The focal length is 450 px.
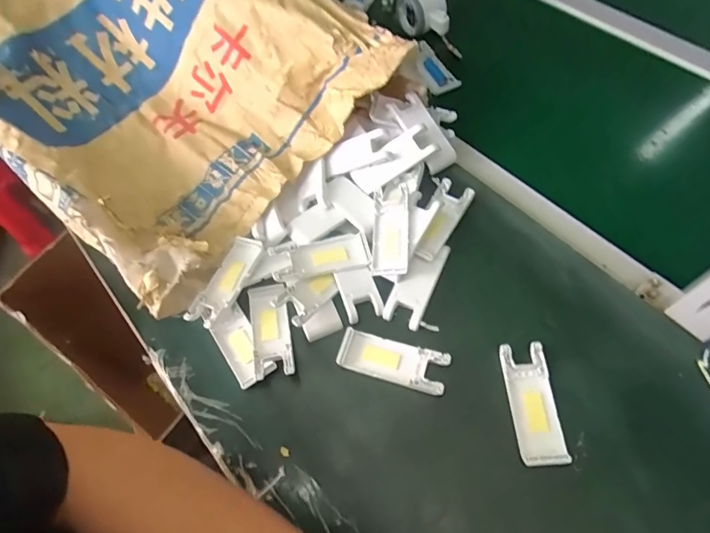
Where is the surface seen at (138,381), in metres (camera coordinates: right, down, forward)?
(-0.598, 0.319, 1.242)

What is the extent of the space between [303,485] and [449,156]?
39.1 cm

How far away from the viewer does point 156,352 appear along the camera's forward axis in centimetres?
48.1

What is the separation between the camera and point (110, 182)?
513 millimetres

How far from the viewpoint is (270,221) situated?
512 millimetres

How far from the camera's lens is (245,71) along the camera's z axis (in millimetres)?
537

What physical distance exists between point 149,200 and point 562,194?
0.775 metres

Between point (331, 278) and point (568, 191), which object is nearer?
point (331, 278)

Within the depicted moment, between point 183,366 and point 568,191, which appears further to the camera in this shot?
point 568,191

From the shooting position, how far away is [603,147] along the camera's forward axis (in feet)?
2.795

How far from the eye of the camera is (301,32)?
1.647 feet

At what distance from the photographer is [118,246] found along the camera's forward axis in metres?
0.451

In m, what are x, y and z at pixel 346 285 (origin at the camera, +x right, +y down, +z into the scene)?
(-0.009, 0.020, 0.474)

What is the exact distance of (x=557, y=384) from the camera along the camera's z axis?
0.425 metres

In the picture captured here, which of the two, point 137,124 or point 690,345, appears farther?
point 137,124

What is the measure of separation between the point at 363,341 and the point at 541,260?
21.3 centimetres

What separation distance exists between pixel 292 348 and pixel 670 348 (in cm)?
36.2

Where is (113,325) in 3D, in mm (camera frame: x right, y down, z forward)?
(-625, 152, 1163)

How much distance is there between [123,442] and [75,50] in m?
0.538

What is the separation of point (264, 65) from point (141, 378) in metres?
1.026

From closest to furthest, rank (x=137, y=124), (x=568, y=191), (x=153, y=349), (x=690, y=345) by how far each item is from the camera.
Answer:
(x=690, y=345) → (x=153, y=349) → (x=137, y=124) → (x=568, y=191)

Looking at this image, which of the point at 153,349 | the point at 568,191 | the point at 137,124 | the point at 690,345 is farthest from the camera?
the point at 568,191

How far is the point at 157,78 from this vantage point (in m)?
0.593
